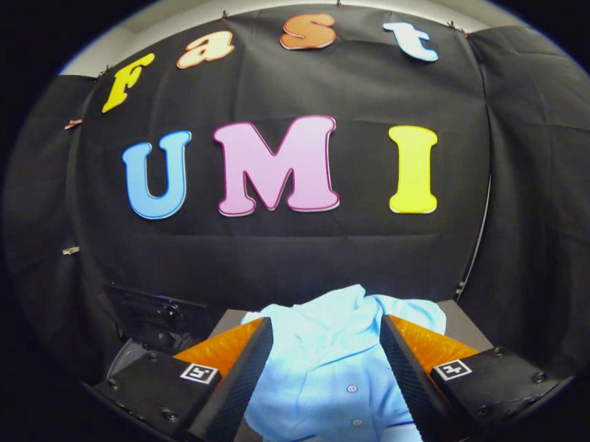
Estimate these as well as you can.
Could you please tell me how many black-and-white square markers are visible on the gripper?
Two markers.

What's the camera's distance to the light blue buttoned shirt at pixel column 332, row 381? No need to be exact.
~0.16 m.

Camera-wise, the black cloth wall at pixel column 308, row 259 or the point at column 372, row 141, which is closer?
The point at column 372, row 141.

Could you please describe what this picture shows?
A gripper with two fingers is positioned over a light blue buttoned garment, in front of a black cloth backdrop decorated with colourful letters.

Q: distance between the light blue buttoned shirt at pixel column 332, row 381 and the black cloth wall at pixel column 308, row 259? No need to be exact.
~0.49 m.

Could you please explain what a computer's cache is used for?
A cache stores frequently used data so that the computer can access it more quickly.

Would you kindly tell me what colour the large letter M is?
The large letter M is pinkish purple.

